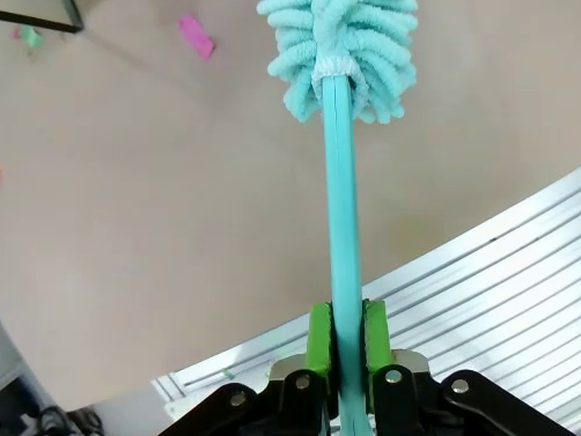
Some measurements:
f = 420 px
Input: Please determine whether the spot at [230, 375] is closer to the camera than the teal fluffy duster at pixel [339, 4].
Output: no
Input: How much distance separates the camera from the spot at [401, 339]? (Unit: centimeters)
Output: Maybe 56 centimeters.
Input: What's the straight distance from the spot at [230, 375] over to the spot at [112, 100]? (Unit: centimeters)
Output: approx 44 centimeters
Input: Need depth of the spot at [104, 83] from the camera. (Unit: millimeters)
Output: 414 millimeters from the camera.
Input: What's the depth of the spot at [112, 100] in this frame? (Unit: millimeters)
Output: Roughly 416 millimeters from the viewpoint.
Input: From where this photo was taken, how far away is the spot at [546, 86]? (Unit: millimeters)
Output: 326 millimeters.
